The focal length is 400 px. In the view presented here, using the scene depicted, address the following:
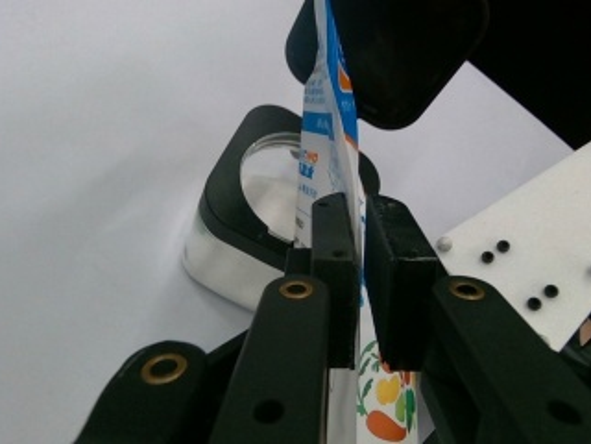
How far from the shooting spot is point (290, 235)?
168 mm

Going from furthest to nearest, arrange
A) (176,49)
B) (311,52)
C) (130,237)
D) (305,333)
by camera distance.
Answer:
1. (176,49)
2. (130,237)
3. (311,52)
4. (305,333)

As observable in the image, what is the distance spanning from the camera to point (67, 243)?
0.21 meters

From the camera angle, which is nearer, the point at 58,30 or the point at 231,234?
the point at 231,234

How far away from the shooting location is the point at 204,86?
29.2cm

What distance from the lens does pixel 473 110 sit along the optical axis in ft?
1.33

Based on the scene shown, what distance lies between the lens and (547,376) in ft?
0.17

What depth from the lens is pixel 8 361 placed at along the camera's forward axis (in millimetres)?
183

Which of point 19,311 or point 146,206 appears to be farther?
point 146,206

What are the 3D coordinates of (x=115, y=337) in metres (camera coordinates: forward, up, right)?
(0.202, -0.057, -0.088)

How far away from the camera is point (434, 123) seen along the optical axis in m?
0.37

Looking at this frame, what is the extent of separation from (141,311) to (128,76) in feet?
0.52

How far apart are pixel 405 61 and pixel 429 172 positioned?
177 millimetres

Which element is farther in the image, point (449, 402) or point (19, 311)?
point (19, 311)

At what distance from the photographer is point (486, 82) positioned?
436mm

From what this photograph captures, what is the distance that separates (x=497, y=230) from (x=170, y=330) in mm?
164

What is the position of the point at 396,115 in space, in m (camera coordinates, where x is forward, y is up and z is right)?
(0.194, 0.052, 0.049)

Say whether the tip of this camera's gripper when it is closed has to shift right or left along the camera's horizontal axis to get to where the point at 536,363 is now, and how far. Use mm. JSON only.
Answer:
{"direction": "right", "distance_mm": 18}

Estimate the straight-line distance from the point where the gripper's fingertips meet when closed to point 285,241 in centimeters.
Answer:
5.9

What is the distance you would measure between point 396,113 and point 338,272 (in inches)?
5.32

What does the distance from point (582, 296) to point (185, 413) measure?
0.406 ft

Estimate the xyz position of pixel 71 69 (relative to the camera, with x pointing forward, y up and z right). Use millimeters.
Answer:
(259, 96, -141)

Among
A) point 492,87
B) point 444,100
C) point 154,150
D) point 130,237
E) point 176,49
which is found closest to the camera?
point 130,237

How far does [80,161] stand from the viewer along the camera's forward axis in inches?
9.24

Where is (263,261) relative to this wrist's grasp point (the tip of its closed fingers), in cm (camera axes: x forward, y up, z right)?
(5.9, -1.5, -2.9)

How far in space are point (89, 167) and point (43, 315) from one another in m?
0.09

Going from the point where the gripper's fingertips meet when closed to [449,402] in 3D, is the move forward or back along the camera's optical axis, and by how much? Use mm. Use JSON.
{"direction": "back", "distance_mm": 42}
